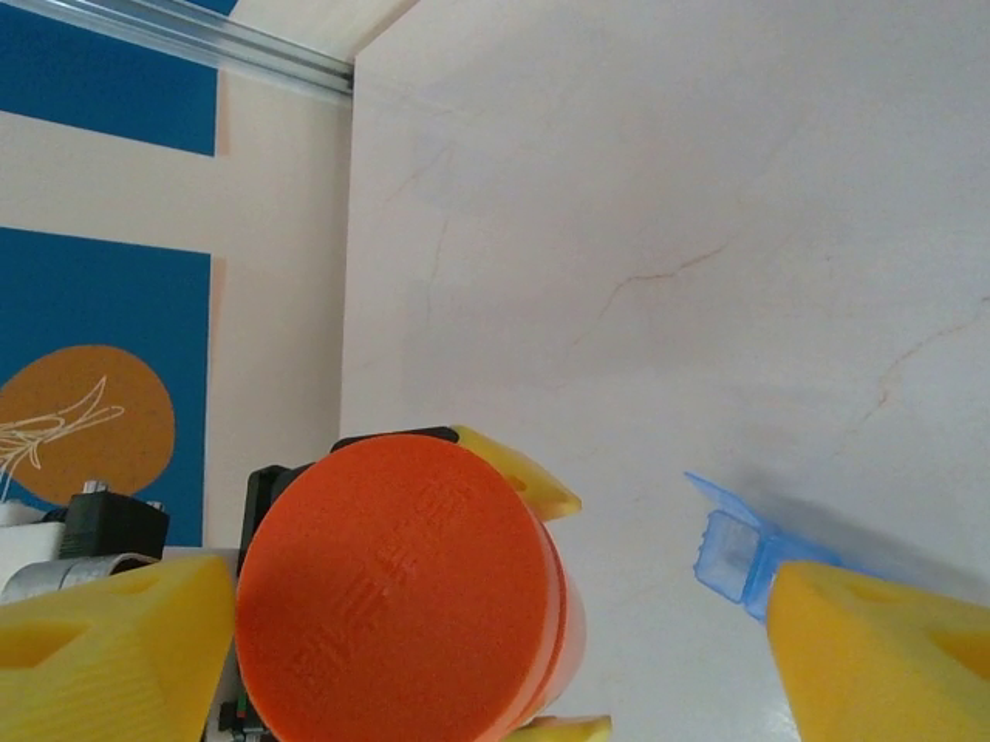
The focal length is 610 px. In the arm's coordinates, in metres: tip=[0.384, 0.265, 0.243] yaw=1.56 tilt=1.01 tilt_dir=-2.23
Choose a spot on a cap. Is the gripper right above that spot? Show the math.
Cap: at (395, 594)
Where the gripper would land: (500, 588)
Gap right in the image ~ -0.003 m
Gap up in the image ~ 0.001 m
Image right, in the arm's axes = (cos(yaw), sin(yaw)) = (cos(1.56), sin(1.56)) = (0.011, 1.000)
Image up, in the arm's axes = (-sin(yaw), cos(yaw)) = (-1.000, 0.011)
Move = gap right * image right + gap up * image up = -0.003 * (0.011, 1.000) + 0.001 * (-1.000, 0.011) = (-0.001, -0.003) m
Target = tip + move = (0.384, 0.265) + (-0.001, -0.003) = (0.383, 0.262) m
Distance to move = sqrt((-0.001)**2 + (-0.003)**2) = 0.003 m
Lined up (within 0.02 m)? 0.003 < 0.02, so yes
